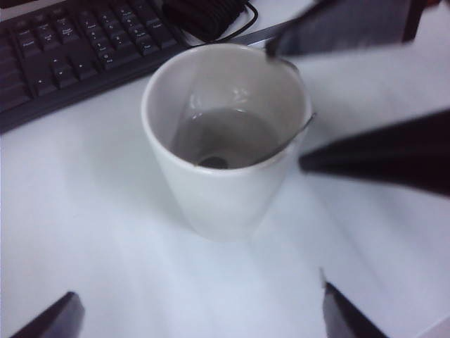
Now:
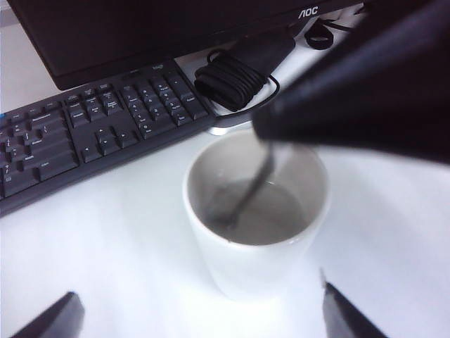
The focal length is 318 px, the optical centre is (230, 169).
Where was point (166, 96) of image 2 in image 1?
[129, 22]
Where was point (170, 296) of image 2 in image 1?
[140, 236]
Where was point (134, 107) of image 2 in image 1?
[93, 34]
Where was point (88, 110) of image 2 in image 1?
[41, 38]
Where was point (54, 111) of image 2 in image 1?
[1, 39]
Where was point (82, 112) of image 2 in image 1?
[33, 40]
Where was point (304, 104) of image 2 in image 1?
moved
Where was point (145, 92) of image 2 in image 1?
[105, 18]
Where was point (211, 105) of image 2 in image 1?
[181, 34]
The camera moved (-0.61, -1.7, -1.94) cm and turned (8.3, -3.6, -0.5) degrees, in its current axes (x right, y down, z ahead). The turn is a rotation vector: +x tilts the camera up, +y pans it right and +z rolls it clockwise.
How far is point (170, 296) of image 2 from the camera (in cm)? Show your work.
In image 1: (140, 236)
Lens distortion: small
Corrected for the turn = (140, 236) rotated by (-8.3, 3.6, 0.5) degrees = (157, 284)
Shift in x = 157 − 170 = -13 px
Pixels from centre = 157 − 230 = -73 px
Depth = (focal length × move right − pixels from centre × move ahead) ÷ shift = (318 × (-0.61) − (-73) × (-1.94)) ÷ (-13) = (-193.98 − 141.62) ÷ (-13) = -335.6 ÷ (-13) = 25.8 cm
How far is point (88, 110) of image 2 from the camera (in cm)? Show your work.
In image 1: (41, 38)
Lens distortion: small
Corrected for the turn = (41, 38) rotated by (-8.3, 3.6, 0.5) degrees = (76, 91)
Shift in y = 91 − 110 = -19 px
Pixels from centre = 91 − 169 = -78 px
Depth = (focal length × move down − pixels from centre × move ahead) ÷ shift = (318 × (-1.7) − (-78) × (-1.94)) ÷ (-19) = (-540.6 − 151.32) ÷ (-19) = -691.92 ÷ (-19) = 36.4 cm
